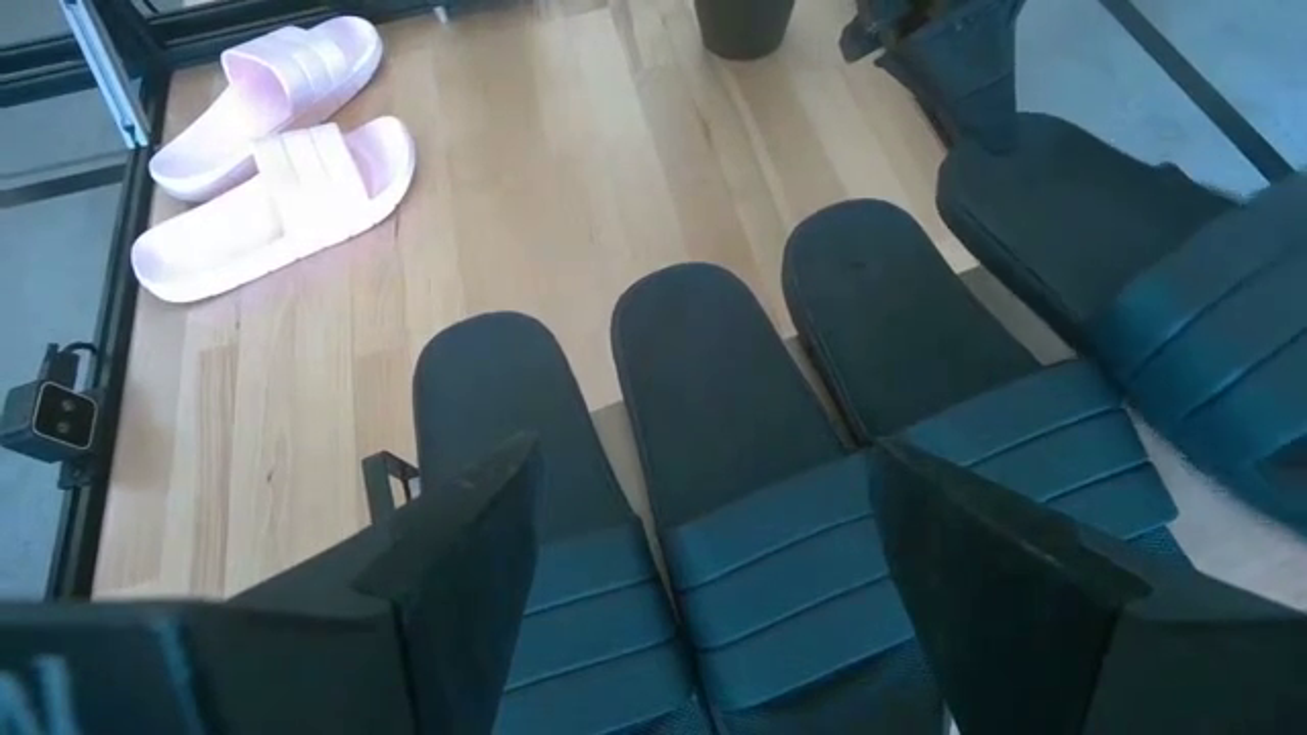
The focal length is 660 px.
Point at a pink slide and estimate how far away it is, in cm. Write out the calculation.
Pixel: (323, 190)
Edge pixels: (134, 264), (413, 142)
Apparent size = √((413 − 134)² + (264 − 142)²) = 305 px
Actual size ≈ 25.1 cm
Depth = focal length × actual size ÷ apparent size = 660 × 25.1 ÷ 305 = 54.3 cm
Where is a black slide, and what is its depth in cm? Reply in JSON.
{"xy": [760, 501], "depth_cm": 23.5}
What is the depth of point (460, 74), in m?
0.66
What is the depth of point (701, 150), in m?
0.59
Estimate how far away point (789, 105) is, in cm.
60.3
